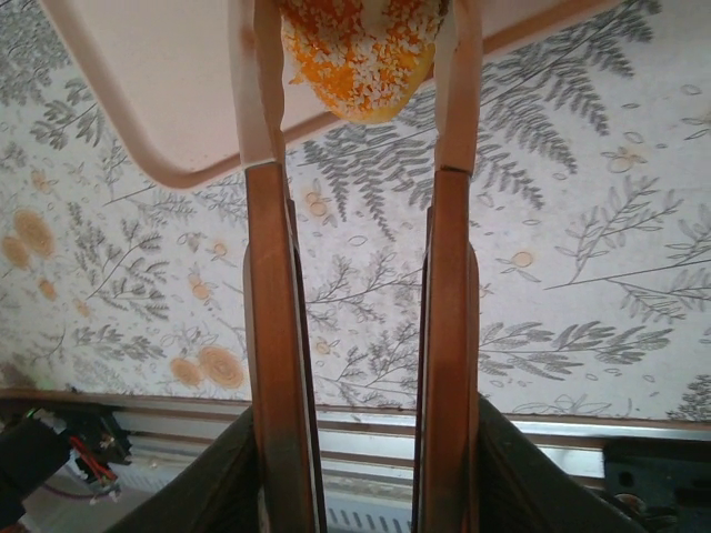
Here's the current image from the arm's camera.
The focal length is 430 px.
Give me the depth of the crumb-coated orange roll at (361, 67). Approximately 125 millimeters.
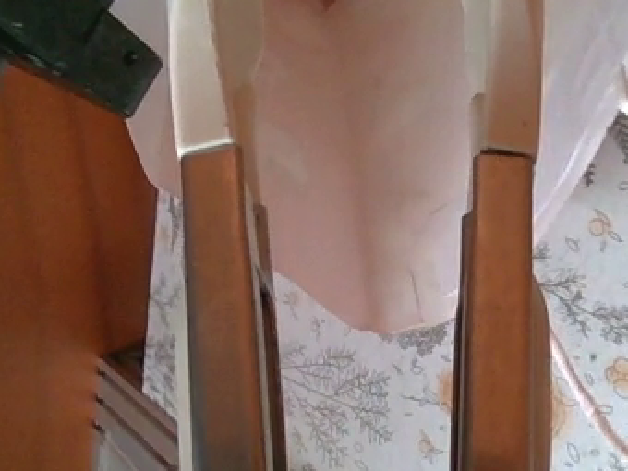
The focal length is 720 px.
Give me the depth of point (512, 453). Approximately 72 millimeters.
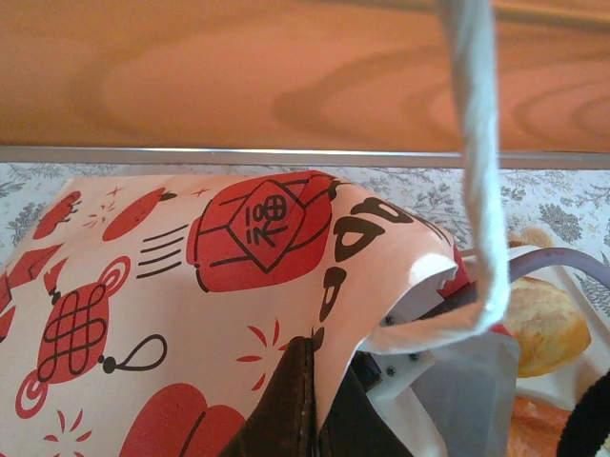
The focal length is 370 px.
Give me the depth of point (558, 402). Approximately 344 millimeters.
